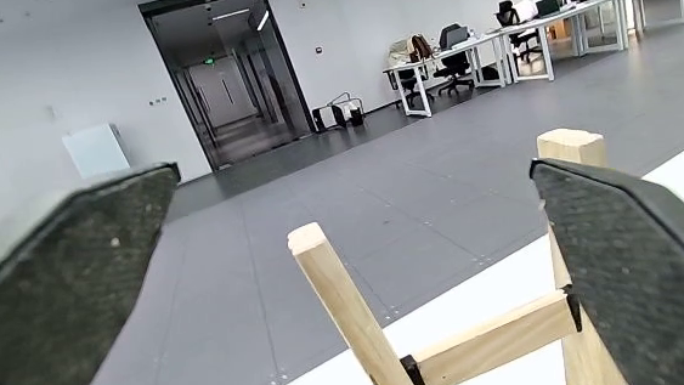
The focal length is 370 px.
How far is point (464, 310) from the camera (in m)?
0.459
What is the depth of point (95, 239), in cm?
6.3
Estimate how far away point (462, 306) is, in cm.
46.5
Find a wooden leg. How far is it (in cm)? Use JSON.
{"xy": [378, 367], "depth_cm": 16.3}
